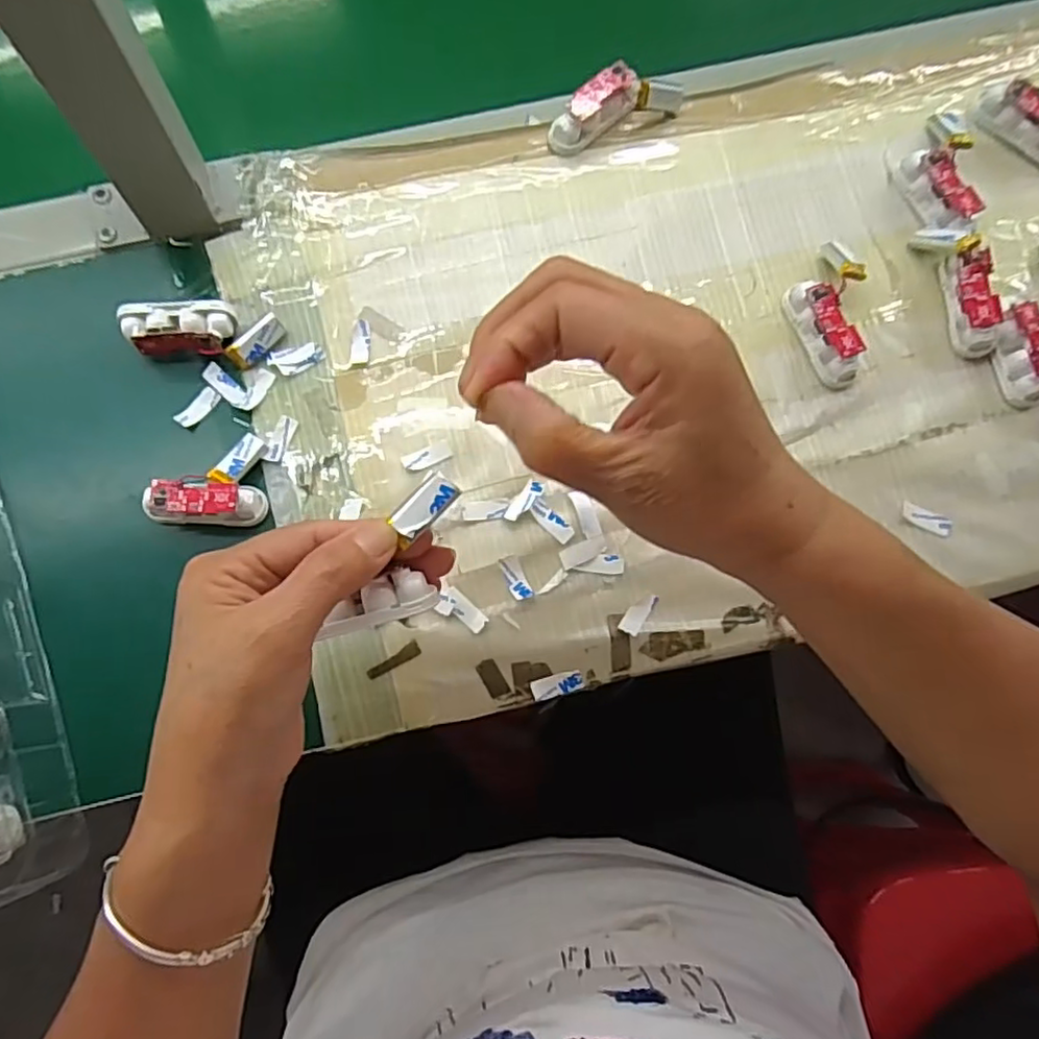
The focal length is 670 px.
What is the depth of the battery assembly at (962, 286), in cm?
37.0
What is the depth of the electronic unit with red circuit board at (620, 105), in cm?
38.8
